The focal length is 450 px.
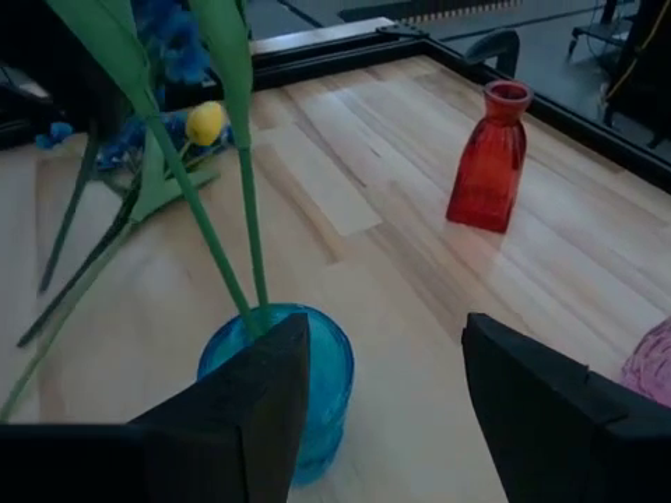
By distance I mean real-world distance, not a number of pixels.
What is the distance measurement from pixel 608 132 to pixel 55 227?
0.539 metres

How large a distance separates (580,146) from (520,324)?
0.265 meters

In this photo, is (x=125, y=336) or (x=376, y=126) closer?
(x=125, y=336)

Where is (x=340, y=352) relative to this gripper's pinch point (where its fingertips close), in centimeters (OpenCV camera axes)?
(-1.2, 2.7, 9.5)

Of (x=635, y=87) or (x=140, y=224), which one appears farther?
(x=635, y=87)

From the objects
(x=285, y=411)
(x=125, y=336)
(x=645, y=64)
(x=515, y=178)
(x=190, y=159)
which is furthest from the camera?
(x=645, y=64)

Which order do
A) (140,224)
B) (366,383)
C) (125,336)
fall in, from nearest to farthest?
(366,383) → (125,336) → (140,224)

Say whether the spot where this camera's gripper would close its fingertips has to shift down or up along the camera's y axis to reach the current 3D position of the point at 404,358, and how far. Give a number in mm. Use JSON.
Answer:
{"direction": "down", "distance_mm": 50}

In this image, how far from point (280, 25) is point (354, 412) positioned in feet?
11.316

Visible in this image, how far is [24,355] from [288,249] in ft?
0.635

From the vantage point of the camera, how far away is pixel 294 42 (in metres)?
0.669

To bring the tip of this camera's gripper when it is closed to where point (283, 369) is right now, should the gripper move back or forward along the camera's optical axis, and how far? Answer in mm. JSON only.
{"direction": "back", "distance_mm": 33}

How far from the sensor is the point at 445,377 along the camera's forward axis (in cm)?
27.8

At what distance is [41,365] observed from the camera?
0.973 feet

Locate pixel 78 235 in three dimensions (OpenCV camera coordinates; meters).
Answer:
(-0.218, -0.014, 0.390)

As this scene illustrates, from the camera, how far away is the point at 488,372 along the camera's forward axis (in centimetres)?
9.0

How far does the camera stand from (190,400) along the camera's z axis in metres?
0.064

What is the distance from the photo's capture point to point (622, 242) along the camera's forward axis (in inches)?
14.20

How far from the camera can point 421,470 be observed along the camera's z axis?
239 mm

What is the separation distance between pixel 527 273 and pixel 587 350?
0.238ft

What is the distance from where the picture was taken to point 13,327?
1.051 ft

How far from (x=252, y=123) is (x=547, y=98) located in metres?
0.340

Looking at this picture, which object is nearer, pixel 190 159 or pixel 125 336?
pixel 125 336

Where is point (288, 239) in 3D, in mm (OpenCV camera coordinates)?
(-38, -10, 378)

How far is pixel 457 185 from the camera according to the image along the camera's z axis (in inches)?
14.42

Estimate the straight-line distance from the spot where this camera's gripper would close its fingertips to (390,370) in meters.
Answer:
0.184

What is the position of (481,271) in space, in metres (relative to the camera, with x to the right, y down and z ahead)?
(0.112, 0.015, 0.343)
